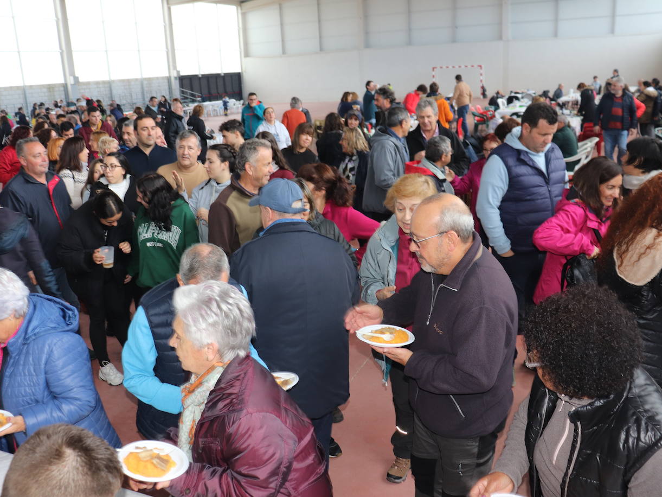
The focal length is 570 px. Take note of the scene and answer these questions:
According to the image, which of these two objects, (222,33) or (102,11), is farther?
(222,33)

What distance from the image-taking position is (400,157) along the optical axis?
4.98 metres

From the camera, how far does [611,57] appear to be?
2374 cm

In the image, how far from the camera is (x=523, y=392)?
12.7ft

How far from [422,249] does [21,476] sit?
4.70 feet

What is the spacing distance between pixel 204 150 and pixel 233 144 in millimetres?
3314

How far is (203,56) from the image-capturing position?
30795mm

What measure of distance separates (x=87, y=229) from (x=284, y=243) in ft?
6.46

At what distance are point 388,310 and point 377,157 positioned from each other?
8.16ft

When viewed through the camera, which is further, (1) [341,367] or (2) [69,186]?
(2) [69,186]

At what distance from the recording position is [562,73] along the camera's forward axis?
24.9m

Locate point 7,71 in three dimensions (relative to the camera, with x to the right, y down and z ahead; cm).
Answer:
(-1290, -707, 2231)

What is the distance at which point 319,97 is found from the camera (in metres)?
31.3

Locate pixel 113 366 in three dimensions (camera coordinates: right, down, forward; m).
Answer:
(-1.65, 0.90, 4.27)

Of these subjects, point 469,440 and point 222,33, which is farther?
point 222,33

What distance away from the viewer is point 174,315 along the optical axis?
226 cm

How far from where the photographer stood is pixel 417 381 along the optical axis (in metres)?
2.15

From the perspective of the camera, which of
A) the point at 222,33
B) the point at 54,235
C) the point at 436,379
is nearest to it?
the point at 436,379

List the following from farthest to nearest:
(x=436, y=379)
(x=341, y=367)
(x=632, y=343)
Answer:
(x=341, y=367), (x=436, y=379), (x=632, y=343)

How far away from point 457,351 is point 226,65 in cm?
3298

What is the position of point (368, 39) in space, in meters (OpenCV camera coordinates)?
(1.91, -10.55, 28.69)

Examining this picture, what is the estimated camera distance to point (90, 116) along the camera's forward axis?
29.7 feet

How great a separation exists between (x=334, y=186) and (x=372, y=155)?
1.27 meters
